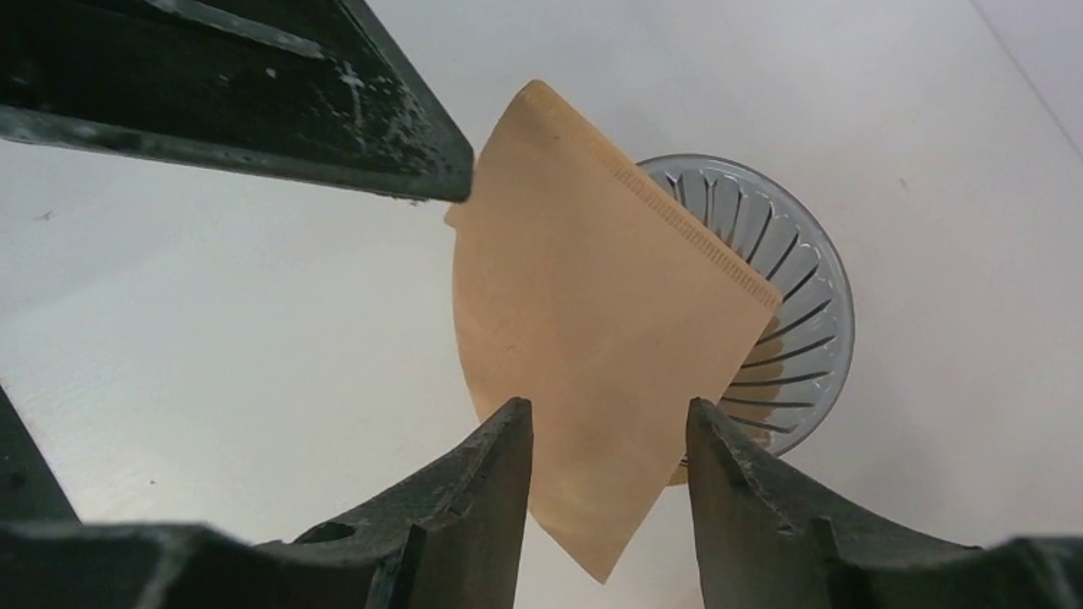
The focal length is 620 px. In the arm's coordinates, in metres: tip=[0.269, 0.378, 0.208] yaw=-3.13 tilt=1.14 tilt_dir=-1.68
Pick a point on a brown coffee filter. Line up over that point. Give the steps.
Brown coffee filter: at (613, 309)
Where the gripper would land: (576, 426)
Error right in the picture ≈ 0.009 m
Error up in the picture ≈ 0.035 m
Picture right, in the arm's axes = (cos(yaw), sin(yaw)) = (cos(-3.13), sin(-3.13)) = (-1.000, -0.012)
Picture up, in the arm's axes = (-sin(yaw), cos(yaw)) = (0.012, -1.000)
Move = error right × picture right + error up × picture up = 0.009 × (-1.000, -0.012) + 0.035 × (0.012, -1.000) = (-0.009, -0.035) m
Target = tip + move = (0.269, 0.378) + (-0.009, -0.035) = (0.260, 0.343) m
Length of the move = √((-0.009)² + (-0.035)²) = 0.036 m
Lined up already (within 0.02 m)? 0.036 ≥ 0.02, so no
